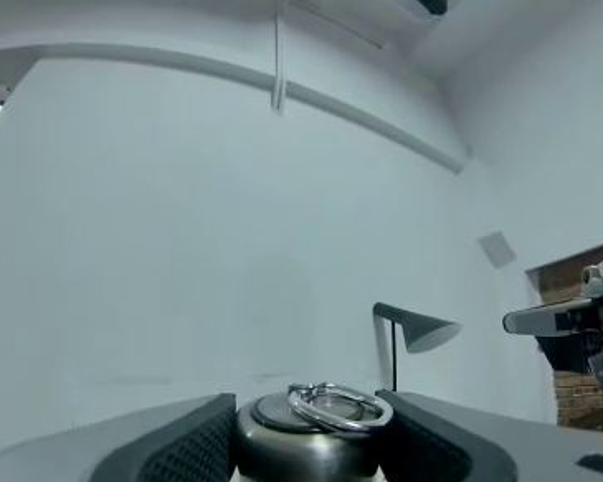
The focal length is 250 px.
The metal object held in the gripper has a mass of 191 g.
(1) What's the distance from my viewpoint to the surface at 246,122? Roughly is fine. Say it as you would aloud.
Solution: eight hundred ninety-three millimetres
(2) Need to know the nearer one: the lid at 306,458 or the surface at 531,350.
Solution: the lid at 306,458
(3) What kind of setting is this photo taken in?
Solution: Indoors, in a white-walled room
(4) Determine whether the surface at 281,377 or the surface at 104,385 is closer to the camera.
Solution: the surface at 104,385
(5) Please give distance of the lid at 306,458 from the surface at 531,350. Roughly is fine. Say it as you would aloud.
Solution: one thousand six hundred fifty-nine millimetres
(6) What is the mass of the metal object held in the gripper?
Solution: Its mass is 191 g.
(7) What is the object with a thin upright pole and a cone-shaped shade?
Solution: It is a lamp.
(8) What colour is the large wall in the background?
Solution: The wall is white.
